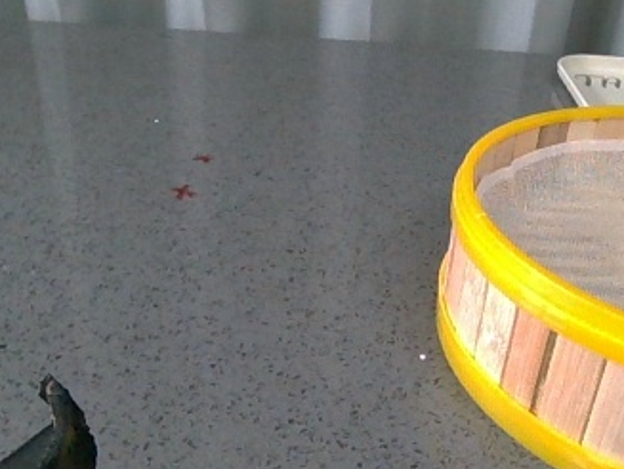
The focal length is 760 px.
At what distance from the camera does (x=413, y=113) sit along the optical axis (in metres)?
0.569

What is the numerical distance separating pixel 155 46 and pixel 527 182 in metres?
0.443

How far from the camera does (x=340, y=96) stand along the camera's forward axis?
1.967ft

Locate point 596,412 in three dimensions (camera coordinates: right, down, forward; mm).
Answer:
(91, 57, 236)

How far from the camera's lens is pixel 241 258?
0.374 metres

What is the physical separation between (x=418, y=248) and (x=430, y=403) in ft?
0.390

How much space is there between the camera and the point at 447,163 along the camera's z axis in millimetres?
487

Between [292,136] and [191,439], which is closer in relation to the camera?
[191,439]

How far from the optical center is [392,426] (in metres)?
0.271

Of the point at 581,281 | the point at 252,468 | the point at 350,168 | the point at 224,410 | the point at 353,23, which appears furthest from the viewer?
the point at 353,23

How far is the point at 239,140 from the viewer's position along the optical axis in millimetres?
508

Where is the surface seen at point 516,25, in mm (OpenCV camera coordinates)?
(190, -193, 712)

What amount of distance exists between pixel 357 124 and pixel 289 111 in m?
0.054

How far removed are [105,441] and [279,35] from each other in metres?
0.564

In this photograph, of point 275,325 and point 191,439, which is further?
point 275,325

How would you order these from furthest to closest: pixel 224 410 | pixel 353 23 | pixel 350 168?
pixel 353 23 > pixel 350 168 > pixel 224 410

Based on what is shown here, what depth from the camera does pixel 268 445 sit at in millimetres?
261

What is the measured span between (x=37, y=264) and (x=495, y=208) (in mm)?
214

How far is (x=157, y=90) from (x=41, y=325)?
31.4 centimetres

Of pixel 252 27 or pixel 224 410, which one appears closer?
pixel 224 410

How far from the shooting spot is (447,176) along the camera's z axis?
0.468 metres

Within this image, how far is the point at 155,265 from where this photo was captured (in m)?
0.364

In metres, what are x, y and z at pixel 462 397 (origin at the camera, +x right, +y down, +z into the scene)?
(0.057, 0.062, 0.286)
